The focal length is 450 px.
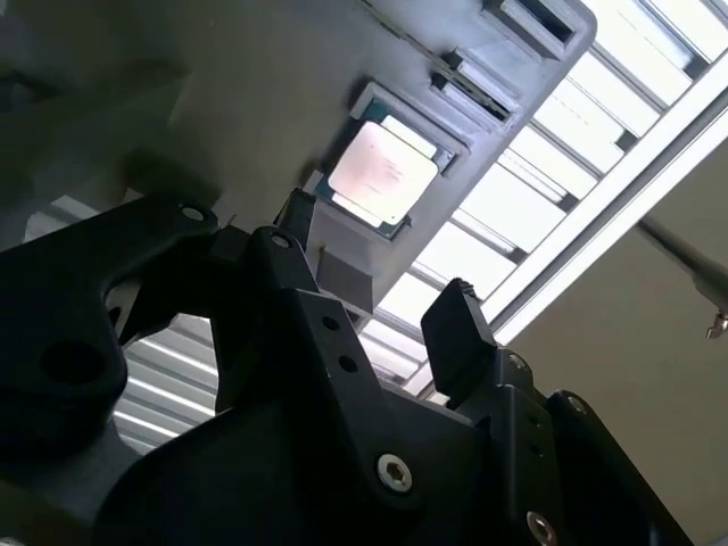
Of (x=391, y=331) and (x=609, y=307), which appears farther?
(x=609, y=307)

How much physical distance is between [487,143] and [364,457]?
0.618 ft

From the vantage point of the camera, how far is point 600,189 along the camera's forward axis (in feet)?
0.79

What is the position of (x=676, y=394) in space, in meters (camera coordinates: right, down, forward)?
(1.031, 0.401, 1.465)

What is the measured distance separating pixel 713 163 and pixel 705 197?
0.09 metres

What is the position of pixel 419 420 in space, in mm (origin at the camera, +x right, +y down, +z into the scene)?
(11, 28, 84)

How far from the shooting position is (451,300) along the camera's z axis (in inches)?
5.84

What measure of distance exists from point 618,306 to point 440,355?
4.386ft

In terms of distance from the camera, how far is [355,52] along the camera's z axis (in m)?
0.20

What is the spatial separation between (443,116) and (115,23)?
0.489ft

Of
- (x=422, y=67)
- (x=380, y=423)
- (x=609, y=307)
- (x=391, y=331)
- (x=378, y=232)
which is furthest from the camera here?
(x=609, y=307)

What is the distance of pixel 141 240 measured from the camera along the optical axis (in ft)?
0.28

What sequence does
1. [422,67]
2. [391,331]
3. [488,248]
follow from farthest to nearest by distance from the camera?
[391,331] > [488,248] > [422,67]

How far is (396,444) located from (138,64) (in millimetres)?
206

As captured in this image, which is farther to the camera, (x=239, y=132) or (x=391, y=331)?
(x=391, y=331)

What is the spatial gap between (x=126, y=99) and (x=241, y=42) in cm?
6.5

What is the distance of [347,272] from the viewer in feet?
0.80

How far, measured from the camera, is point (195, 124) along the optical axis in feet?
0.70

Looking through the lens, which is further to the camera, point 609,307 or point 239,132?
point 609,307

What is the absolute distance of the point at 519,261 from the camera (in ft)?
0.86

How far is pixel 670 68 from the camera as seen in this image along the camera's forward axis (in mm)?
209

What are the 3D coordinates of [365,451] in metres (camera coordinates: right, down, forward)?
(0.000, 0.025, 0.063)

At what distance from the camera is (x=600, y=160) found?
23.1cm
